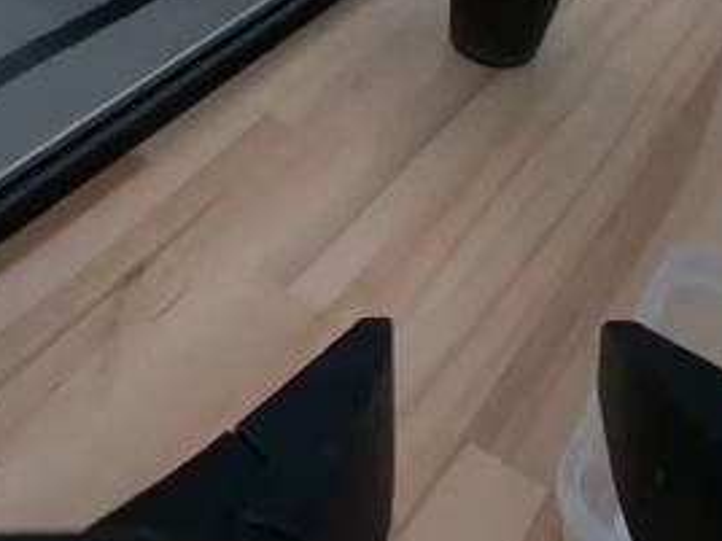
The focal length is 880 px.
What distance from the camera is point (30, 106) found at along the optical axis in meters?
1.837

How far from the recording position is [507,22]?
55.7 cm

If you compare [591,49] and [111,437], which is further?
[591,49]

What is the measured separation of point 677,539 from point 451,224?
0.420 m

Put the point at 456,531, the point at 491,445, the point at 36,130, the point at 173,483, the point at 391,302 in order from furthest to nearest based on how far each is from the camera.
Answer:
the point at 36,130 > the point at 391,302 > the point at 491,445 > the point at 456,531 > the point at 173,483

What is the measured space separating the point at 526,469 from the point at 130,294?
0.213m

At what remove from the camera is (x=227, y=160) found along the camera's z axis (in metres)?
0.517

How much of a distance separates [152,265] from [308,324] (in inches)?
3.51

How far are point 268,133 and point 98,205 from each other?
0.111 meters

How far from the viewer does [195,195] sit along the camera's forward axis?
19.57 inches

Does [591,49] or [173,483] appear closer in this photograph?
[173,483]

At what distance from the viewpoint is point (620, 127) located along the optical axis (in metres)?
0.565

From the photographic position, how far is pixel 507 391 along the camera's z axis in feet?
1.405

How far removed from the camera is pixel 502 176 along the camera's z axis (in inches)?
20.74

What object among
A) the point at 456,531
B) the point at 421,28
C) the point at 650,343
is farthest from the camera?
the point at 421,28

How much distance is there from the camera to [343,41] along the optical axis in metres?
0.602

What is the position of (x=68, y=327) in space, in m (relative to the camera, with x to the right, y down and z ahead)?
(-0.141, 0.027, 0.435)

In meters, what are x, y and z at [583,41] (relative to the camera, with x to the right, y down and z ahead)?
(0.164, -0.170, 0.627)

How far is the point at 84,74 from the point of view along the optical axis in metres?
1.914

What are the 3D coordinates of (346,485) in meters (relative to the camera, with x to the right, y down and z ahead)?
(-0.001, 0.017, 0.073)

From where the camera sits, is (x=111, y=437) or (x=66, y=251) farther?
(x=66, y=251)

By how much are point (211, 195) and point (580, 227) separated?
21.4 centimetres

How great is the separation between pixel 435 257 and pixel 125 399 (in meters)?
0.177
